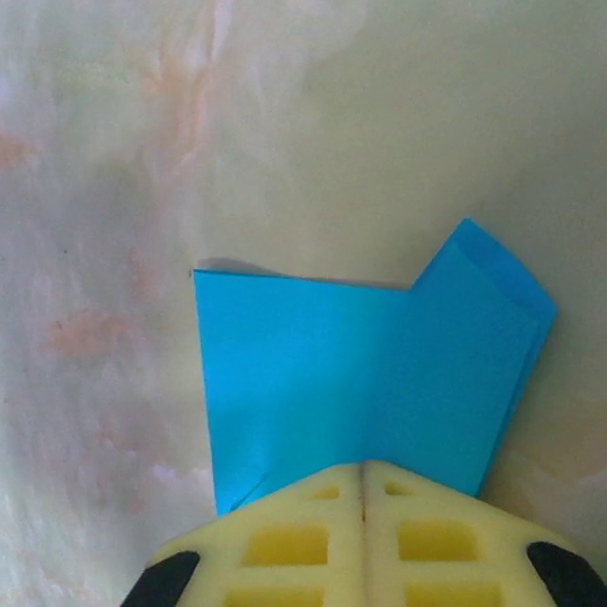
* **Gripper-view vertical move to the blue paper at column 326, row 373:** up
* **the blue paper at column 326, row 373 camera depth (cm):** 9.7
